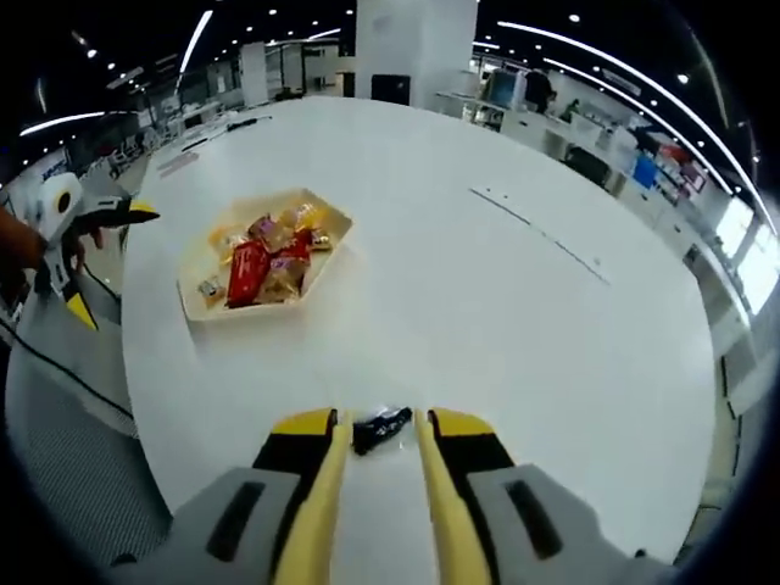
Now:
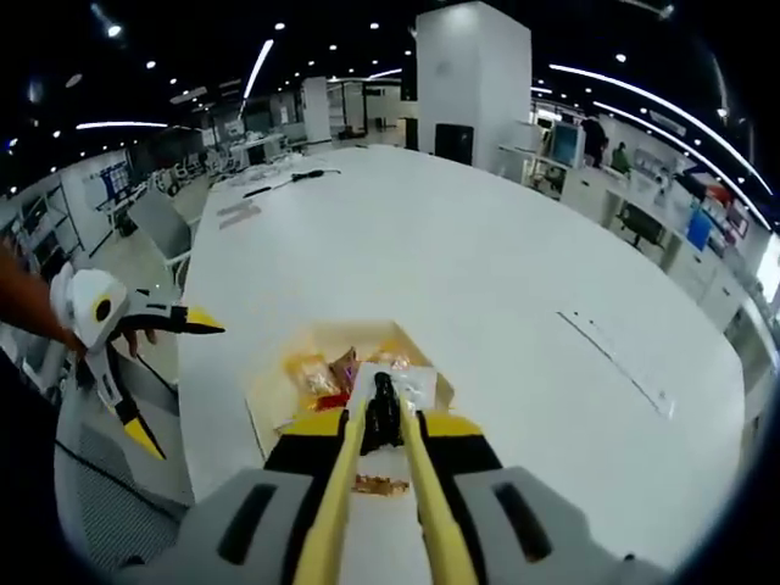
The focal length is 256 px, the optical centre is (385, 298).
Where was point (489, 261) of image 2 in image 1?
[404, 158]
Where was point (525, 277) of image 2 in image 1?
[440, 167]
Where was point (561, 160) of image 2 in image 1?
[499, 103]
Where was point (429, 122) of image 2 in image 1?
[366, 74]
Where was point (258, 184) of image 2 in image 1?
[196, 139]
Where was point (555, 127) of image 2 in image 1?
[494, 74]
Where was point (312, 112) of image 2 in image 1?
[249, 77]
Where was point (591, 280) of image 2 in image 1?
[511, 174]
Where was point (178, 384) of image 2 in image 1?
[122, 294]
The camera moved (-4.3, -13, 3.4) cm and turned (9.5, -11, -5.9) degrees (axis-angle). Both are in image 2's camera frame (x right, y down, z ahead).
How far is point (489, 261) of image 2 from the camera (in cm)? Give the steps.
Same point in image 1: (404, 158)
Lens distortion: too large to triangulate
Depth by eye ≈ 47.1 cm
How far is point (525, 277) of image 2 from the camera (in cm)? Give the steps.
Same point in image 1: (440, 167)
Lens distortion: too large to triangulate
Depth by eye ≈ 43.2 cm
